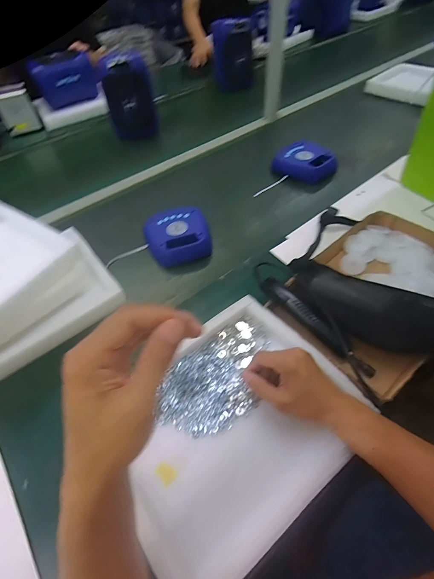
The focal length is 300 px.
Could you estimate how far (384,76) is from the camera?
1240 millimetres

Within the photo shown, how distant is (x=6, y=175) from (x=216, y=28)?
106.9 centimetres

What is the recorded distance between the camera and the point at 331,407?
0.41m

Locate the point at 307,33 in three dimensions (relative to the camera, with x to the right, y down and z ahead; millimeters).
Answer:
(501, -1421, 1679)

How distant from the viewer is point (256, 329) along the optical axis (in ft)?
1.84

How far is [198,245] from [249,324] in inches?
9.70

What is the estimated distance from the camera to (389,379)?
500 mm

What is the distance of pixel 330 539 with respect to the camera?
497 millimetres

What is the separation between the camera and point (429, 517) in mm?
373

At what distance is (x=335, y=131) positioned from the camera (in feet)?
4.12

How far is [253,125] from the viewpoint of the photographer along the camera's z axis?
3.773 ft

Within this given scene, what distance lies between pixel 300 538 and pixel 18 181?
1.49 meters

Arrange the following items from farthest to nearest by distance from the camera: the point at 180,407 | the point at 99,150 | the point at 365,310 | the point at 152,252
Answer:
the point at 99,150
the point at 152,252
the point at 365,310
the point at 180,407

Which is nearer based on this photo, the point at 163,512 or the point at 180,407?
the point at 163,512

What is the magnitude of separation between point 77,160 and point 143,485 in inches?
49.50

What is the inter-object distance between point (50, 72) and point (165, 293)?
1222 millimetres

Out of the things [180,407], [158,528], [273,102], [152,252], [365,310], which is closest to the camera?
[158,528]

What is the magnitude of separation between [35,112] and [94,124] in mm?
260

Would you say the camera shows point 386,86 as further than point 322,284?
Yes

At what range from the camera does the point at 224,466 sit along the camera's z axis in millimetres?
436

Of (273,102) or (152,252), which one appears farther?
(273,102)

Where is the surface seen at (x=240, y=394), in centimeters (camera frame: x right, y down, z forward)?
(3.9, 17.0, 49.2)

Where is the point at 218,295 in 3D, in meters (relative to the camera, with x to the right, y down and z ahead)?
(0.003, 0.012, 0.628)
